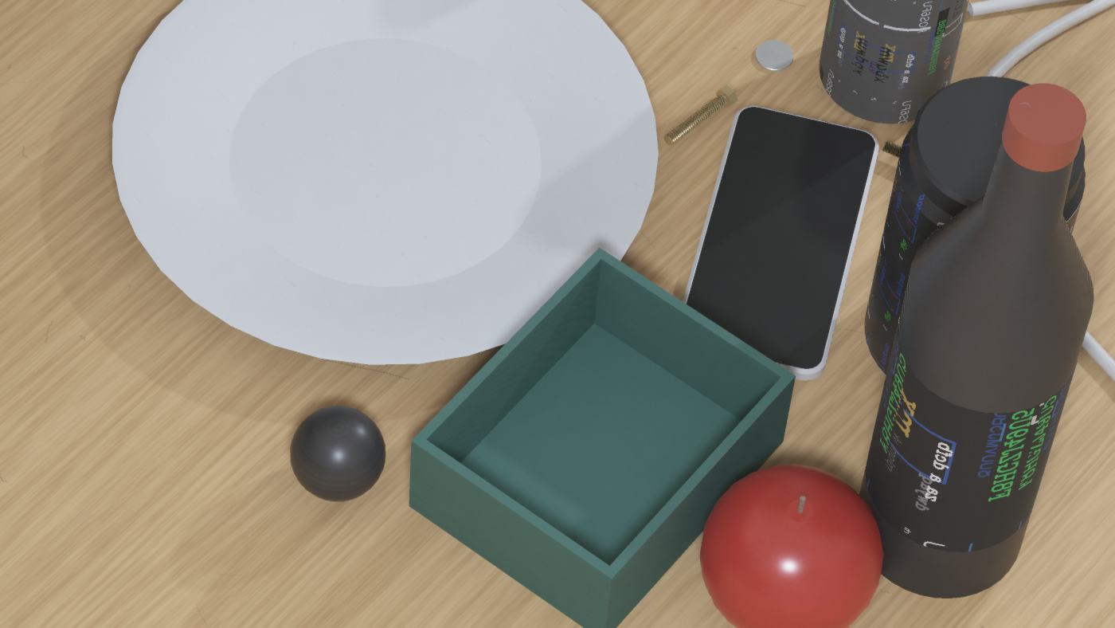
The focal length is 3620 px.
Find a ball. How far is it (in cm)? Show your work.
Location: (338, 453)
Opposite edges: (290, 453), (385, 453)
Apparent size = 385 - 290 = 95 px
Physical size ≈ 4.2 cm
Depth = focal length · physical size / apparent size = 3620 · 4.2 / 95 = 160.0 cm
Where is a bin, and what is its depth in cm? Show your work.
Location: (599, 441)
Opposite edges: (489, 561), (707, 318)
Apparent size = √((707 - 489)² + (561 - 318)²) = 326 px
Physical size ≈ 14.7 cm
Depth = focal length · physical size / apparent size = 3620 · 14.7 / 326 = 163.2 cm
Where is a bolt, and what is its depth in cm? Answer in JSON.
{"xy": [702, 114], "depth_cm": 175.4}
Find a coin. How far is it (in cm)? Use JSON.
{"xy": [774, 56], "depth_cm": 178.3}
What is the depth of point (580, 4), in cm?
177.2
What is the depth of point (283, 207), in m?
1.712
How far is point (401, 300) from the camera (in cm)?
168.0
